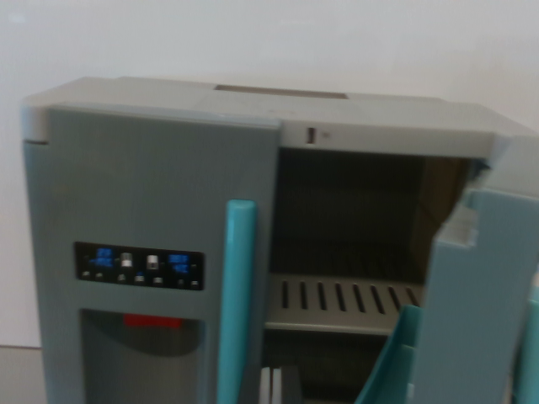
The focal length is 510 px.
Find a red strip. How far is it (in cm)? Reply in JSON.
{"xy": [152, 321], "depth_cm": 38.3}
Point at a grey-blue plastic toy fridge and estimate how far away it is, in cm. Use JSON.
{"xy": [278, 127], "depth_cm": 31.6}
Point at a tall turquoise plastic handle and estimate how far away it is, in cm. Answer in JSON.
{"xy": [235, 303], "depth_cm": 33.1}
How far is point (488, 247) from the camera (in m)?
0.23
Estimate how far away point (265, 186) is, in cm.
32.2
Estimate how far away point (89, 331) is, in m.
0.37
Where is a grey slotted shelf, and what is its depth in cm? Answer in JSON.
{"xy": [340, 300], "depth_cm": 47.1}
